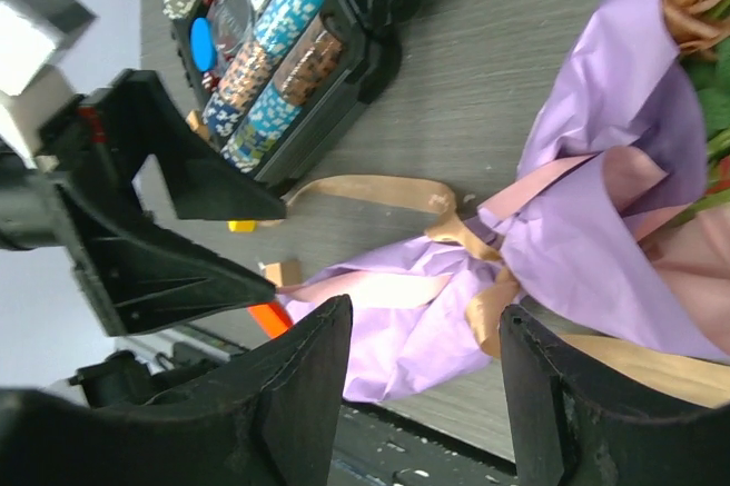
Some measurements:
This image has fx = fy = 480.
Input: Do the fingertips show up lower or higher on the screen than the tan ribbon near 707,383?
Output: In the 2D image, the fingertips appear higher than the tan ribbon near 707,383.
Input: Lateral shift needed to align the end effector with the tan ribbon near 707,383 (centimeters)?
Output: Just about 16.1 centimeters right.
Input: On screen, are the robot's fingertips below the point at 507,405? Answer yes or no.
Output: No.
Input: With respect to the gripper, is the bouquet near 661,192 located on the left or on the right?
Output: For the bouquet near 661,192, it's right.
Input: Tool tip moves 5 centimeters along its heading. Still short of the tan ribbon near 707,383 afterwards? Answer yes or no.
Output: no
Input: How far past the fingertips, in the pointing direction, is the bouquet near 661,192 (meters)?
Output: About 0.086 meters.
